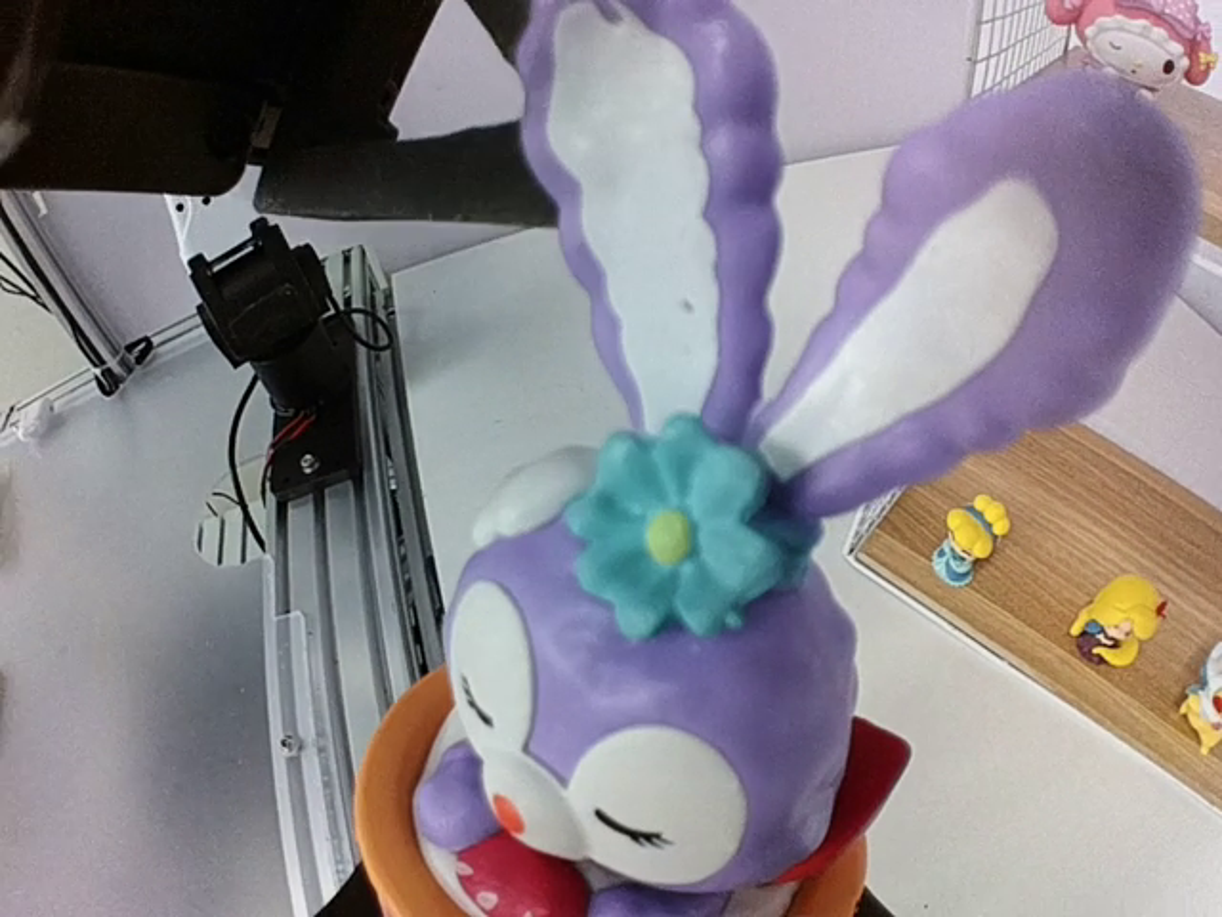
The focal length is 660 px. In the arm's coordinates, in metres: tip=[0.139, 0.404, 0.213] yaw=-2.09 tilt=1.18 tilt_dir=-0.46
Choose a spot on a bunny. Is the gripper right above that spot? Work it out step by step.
Bunny: at (669, 726)
Going straight down, the gripper lands at: (593, 794)
Gap right in the image ≈ 0.013 m
Gap up in the image ≈ -0.005 m (measured parallel to the ground, though from here the point appears above the landing spot)
Image right, in the arm's axes = (cos(yaw), sin(yaw)) = (cos(-2.09), sin(-2.09)) = (-0.496, -0.868)
Image up, in the arm's axes = (-sin(yaw), cos(yaw)) = (0.868, -0.496)
Move = gap right × image right + gap up × image up = 0.013 × (-0.496, -0.868) + (-0.005) × (0.868, -0.496) = (-0.011, -0.009) m
Goal = tip + move = (0.139, 0.404) + (-0.011, -0.009) = (0.128, 0.395) m
Length of the move = √((-0.011)² + (-0.009)²) = 0.014 m
Lined up (within 0.02 m)? 0.014 < 0.02, so yes
